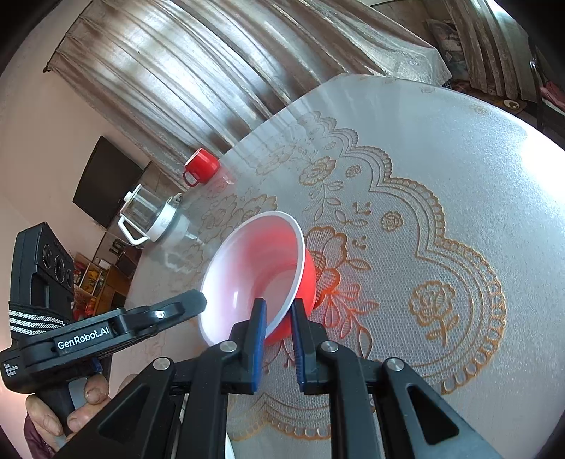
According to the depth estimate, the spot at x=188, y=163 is 22.3 inches from the camera.
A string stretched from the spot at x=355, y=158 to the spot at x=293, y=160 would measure 4.8 inches.
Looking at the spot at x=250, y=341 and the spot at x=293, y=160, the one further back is the spot at x=293, y=160.
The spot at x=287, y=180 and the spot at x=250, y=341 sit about 10.4 inches from each other.
